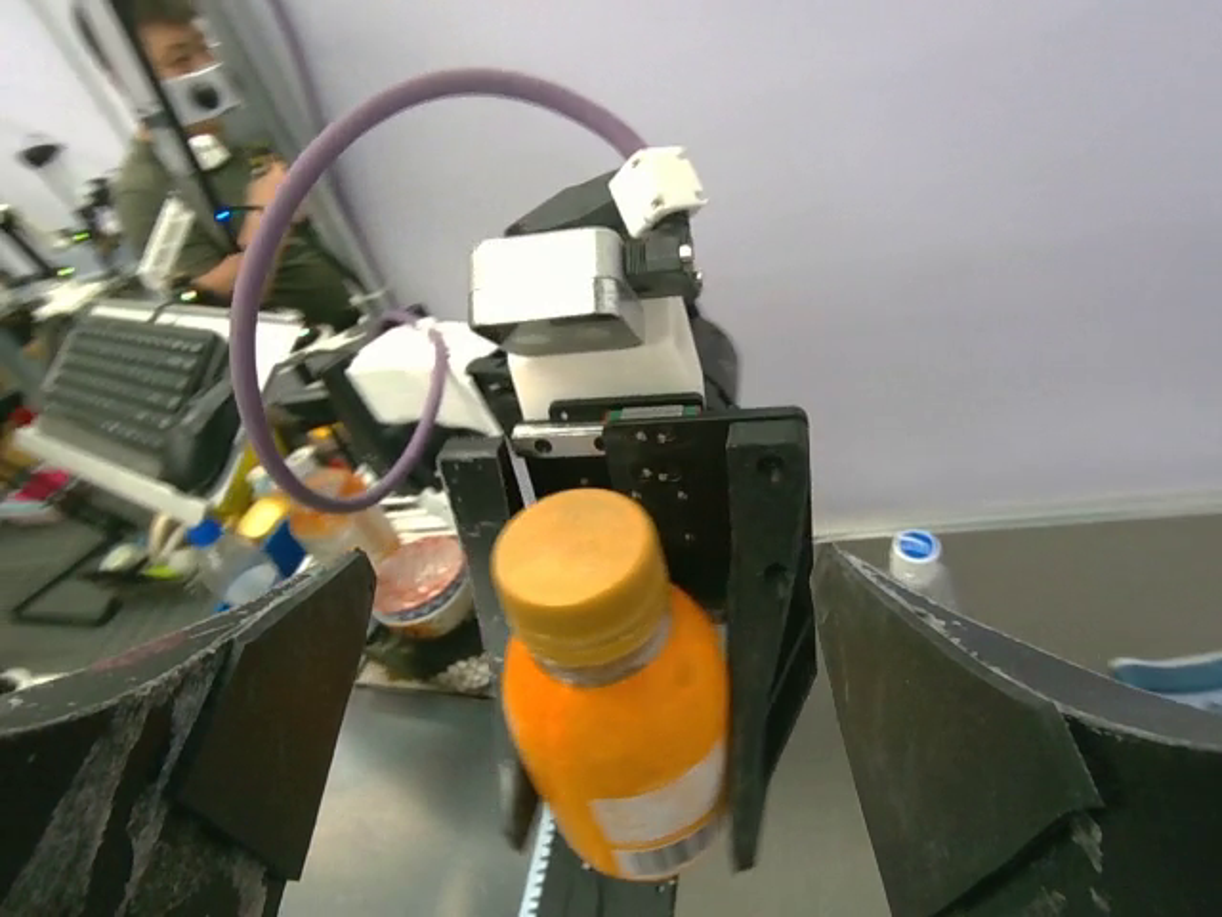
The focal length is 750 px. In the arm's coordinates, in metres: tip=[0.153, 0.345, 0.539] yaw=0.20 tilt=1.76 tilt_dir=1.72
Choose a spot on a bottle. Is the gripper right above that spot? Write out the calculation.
Bottle: at (617, 679)
Spot straight below the gripper: (662, 739)
Error right in the picture ≈ -0.008 m
Error up in the picture ≈ 0.008 m
Picture right, in the arm's axes = (cos(yaw), sin(yaw)) = (cos(0.20), sin(0.20)) = (0.980, 0.199)
Picture up, in the arm's axes = (-sin(yaw), cos(yaw)) = (-0.199, 0.980)
Move = error right × picture right + error up × picture up = -0.008 × (0.980, 0.199) + 0.008 × (-0.199, 0.980) = (-0.009, 0.006) m
Goal = tip + move = (0.153, 0.345) + (-0.009, 0.006) = (0.144, 0.351) m
Distance to move = √((-0.009)² + 0.006²) = 0.011 m
Lined up (within 0.02 m)? 0.011 < 0.02, so yes
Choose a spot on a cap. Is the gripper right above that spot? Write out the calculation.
Cap: at (579, 564)
Spot straight below the gripper: (662, 739)
Error right in the picture ≈ -0.009 m
Error up in the picture ≈ 0.018 m
Picture right, in the arm's axes = (cos(yaw), sin(yaw)) = (cos(0.20), sin(0.20)) = (0.980, 0.199)
Picture up, in the arm's axes = (-sin(yaw), cos(yaw)) = (-0.199, 0.980)
Move = error right × picture right + error up × picture up = -0.009 × (0.980, 0.199) + 0.018 × (-0.199, 0.980) = (-0.012, 0.016) m
Goal = tip + move = (0.153, 0.345) + (-0.012, 0.016) = (0.141, 0.361) m
Distance to move = √((-0.012)² + 0.016²) = 0.02000 m
Lined up (within 0.02 m)? 0.02000 ≥ 0.02, so no
